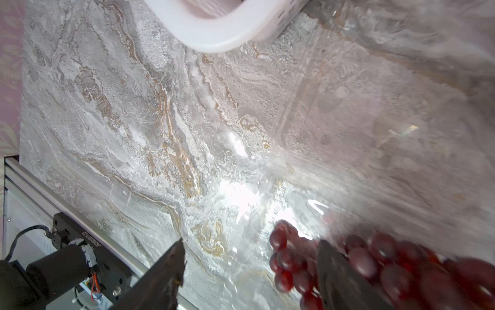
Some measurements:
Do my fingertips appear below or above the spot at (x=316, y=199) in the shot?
Below
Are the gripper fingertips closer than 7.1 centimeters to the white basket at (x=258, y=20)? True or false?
False
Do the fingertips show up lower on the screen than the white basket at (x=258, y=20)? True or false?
True
